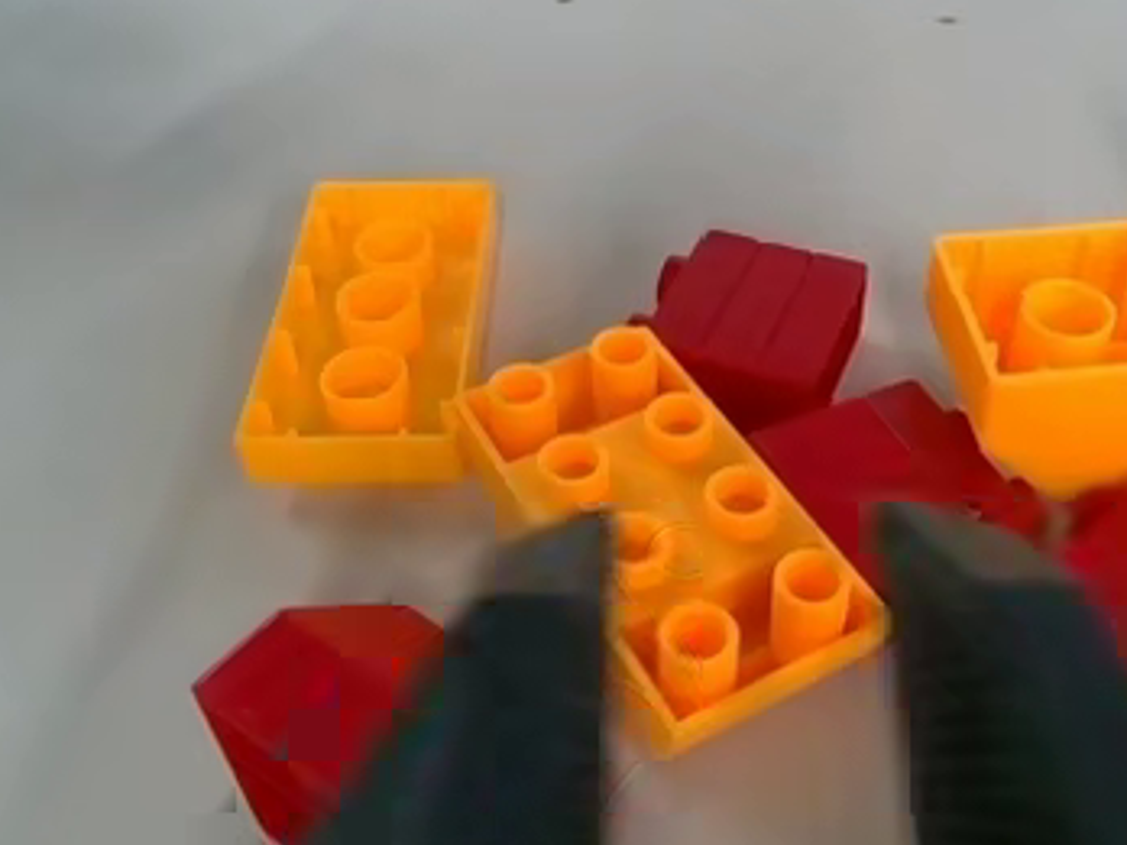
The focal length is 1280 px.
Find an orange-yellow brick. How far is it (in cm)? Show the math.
Location: (1073, 338)
Endpoints: (1048, 227), (1111, 481)
Apparent span = √((1111 − 1048)² + (481 − 227)²) = 262 px
Actual span ≈ 3.9 cm
Depth = focal length × actual span ÷ apparent span = 1280 × 3.9 ÷ 262 = 19.1 cm
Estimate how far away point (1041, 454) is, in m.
0.182
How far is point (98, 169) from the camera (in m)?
0.239
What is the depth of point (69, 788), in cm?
15.9
